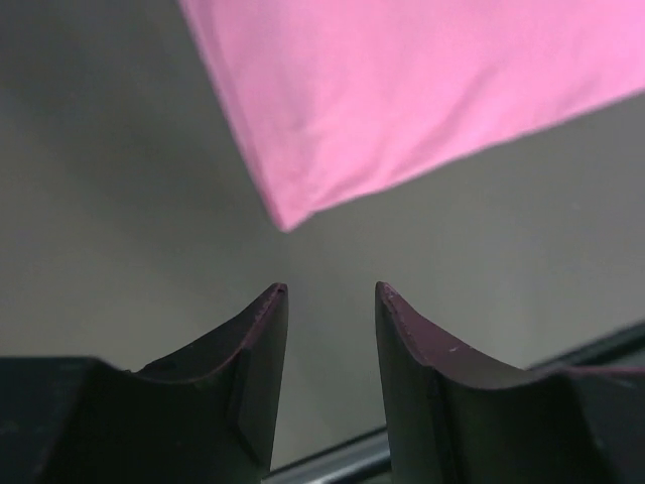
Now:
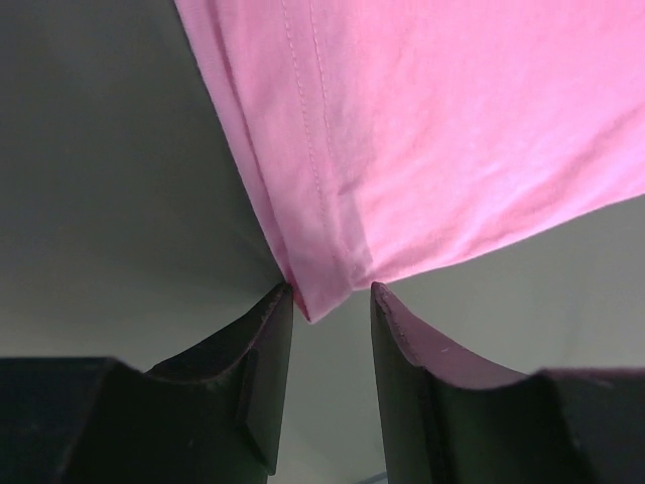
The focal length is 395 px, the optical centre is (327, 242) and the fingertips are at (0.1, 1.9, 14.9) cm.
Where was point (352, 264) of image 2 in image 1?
[307, 187]
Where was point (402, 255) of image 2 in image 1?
[343, 180]
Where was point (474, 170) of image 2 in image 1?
[382, 114]
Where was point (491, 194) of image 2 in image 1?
[399, 132]
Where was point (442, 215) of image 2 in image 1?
[367, 149]
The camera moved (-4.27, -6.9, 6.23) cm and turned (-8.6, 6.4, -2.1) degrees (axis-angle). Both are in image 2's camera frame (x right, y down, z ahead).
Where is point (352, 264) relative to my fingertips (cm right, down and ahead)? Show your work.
In image 1: (307, 187)
Lens distortion: small
Without the rotation = (307, 187) rotated by (8.6, -6.4, 2.1) degrees = (264, 122)
Parallax in y = 122 - 264 = -142 px
Pixels from centre = 122 - 242 = -120 px
Depth = (focal length * move down - pixels from centre * move ahead) / parallax = (395 * (-6.9) - (-120) * 6.23) / (-142) = (-2725.5 - (-747.6)) / (-142) = -1977.9 / (-142) = 13.9 cm
Right of the camera = (x - centre x) * depth / focal length = (352 - 327) * 13.9 / 395 = 0.9 cm
Down from the camera = (y - centre y) * depth / focal length = (264 - 242) * 13.9 / 395 = 0.8 cm
Offset = (right, down, depth) - fingertips = (0.9, 0.8, 13.9) - (0.1, 1.9, 14.9) = (0.8, -1.1, -1.0) cm
Would closing now pinch that exact spot? maybe
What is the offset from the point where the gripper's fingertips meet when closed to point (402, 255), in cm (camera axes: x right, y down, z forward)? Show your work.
In image 1: (343, 180)
Lens distortion: small
Without the rotation = (343, 180) rotated by (8.6, -6.4, 2.1) degrees = (302, 117)
Parallax in y = 117 - 255 = -138 px
Pixels from centre = 117 - 242 = -125 px
Depth = (focal length * move down - pixels from centre * move ahead) / parallax = (395 * (-6.9) - (-125) * 6.23) / (-138) = (-2725.5 - (-778.75)) / (-138) = -1946.75 / (-138) = 14.1 cm
Right of the camera = (x - centre x) * depth / focal length = (402 - 327) * 14.1 / 395 = 2.7 cm
Down from the camera = (y - centre y) * depth / focal length = (255 - 242) * 14.1 / 395 = 0.5 cm
Offset = (right, down, depth) - fingertips = (2.7, 0.5, 14.1) - (0.1, 1.9, 14.9) = (2.6, -1.4, -0.8) cm
Would closing now pinch that exact spot? maybe
